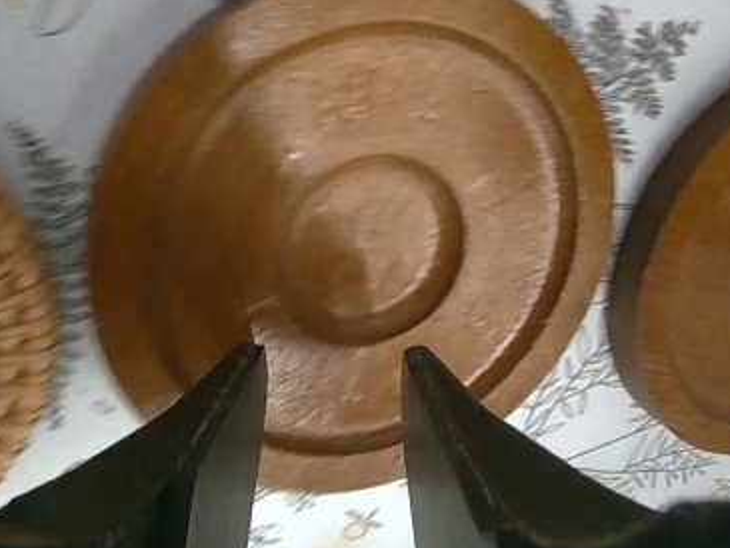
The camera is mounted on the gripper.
Which has the larger depth value, the spot at x=141, y=437 or the spot at x=415, y=355? spot at x=415, y=355
distance from camera to the spot at x=519, y=61? Measure in cm. A rough figure will do. 15
So how far away from us is the spot at x=379, y=53 in this picture? Measure in cm. A rough figure will do. 14
i need the depth for the spot at x=271, y=61
Measure in cm. A rough figure will do. 13
Does the camera see the spot at x=329, y=433 at a greater distance than the spot at x=135, y=123? (Y/N) Y
How far apart are the spot at x=379, y=53 and the spot at x=271, y=61 in real space, point to point? Measure in cm. A rough figure will do. 2
